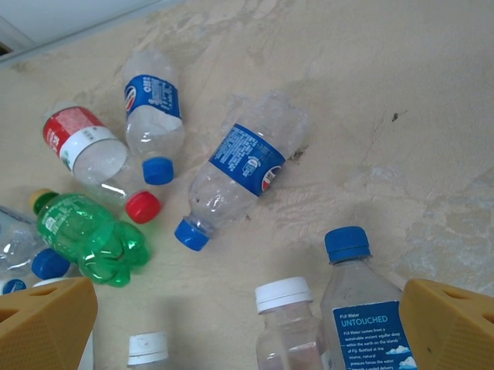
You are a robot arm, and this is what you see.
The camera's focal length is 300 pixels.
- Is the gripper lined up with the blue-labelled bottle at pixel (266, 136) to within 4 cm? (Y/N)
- Y
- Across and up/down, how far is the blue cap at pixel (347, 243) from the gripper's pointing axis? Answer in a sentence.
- Move the gripper 7.0 cm to the right and 6.2 cm down.
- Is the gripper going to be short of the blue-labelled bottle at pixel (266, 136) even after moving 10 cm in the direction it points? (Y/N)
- Y
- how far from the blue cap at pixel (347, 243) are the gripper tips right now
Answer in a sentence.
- Measured from the fingertips, the blue cap at pixel (347, 243) is 14.0 cm away.
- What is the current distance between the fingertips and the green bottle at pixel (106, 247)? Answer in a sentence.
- The distance from the fingertips to the green bottle at pixel (106, 247) is 22.1 cm.
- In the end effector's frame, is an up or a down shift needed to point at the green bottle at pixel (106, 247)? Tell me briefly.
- The gripper should go down.
